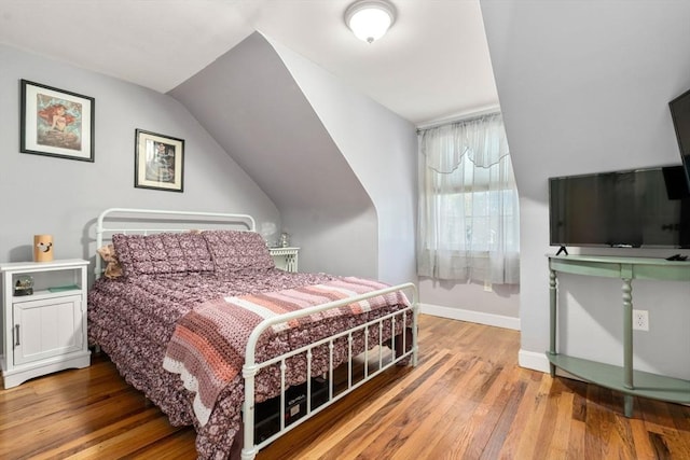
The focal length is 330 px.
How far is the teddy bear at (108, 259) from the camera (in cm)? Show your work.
Edge pixels: (105, 245), (114, 278)
Physical size ≈ 27.6 cm
Size in pixels = √((114 - 105)² + (278 - 245)²) = 34 px
Depth = focal length × physical size / size in pixels = 330 × 27.6 / 34 = 267.9 cm
